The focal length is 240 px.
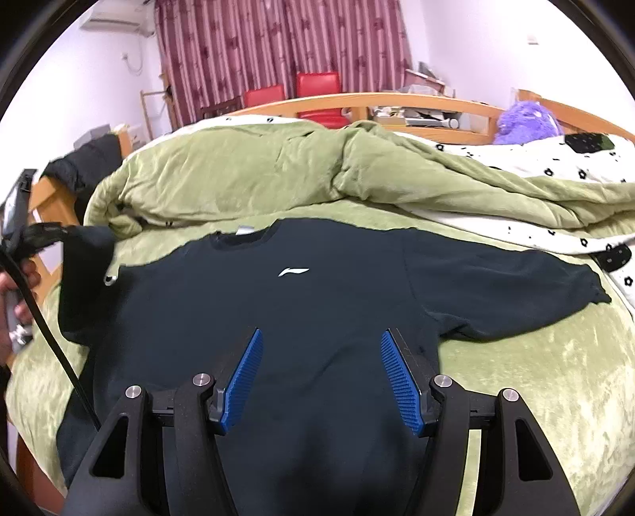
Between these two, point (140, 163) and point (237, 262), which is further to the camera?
point (140, 163)

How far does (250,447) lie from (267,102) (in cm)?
217.7

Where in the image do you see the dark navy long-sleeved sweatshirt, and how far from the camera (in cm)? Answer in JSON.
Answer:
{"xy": [302, 318], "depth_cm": 31.4}

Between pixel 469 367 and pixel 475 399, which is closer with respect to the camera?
pixel 475 399

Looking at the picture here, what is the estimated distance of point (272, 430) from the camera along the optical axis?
0.20 metres

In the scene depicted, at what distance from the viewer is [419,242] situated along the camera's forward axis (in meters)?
0.39

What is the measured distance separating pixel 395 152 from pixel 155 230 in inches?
27.90

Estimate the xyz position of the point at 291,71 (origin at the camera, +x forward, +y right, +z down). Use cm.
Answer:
(158.9, -26.4, -171.7)

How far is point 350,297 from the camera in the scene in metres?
0.33

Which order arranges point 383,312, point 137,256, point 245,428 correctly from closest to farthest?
point 245,428, point 383,312, point 137,256

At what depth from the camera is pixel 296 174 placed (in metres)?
0.57

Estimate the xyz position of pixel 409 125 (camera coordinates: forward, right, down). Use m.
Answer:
(1.487, 0.638, -1.064)

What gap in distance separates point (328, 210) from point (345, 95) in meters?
0.57

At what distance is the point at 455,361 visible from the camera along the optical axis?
23.8 cm

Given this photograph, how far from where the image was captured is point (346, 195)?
582mm

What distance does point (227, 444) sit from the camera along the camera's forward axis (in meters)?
0.18

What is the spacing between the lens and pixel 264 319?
0.32 metres

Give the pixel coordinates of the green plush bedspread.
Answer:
(536, 377)

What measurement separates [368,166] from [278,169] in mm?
238
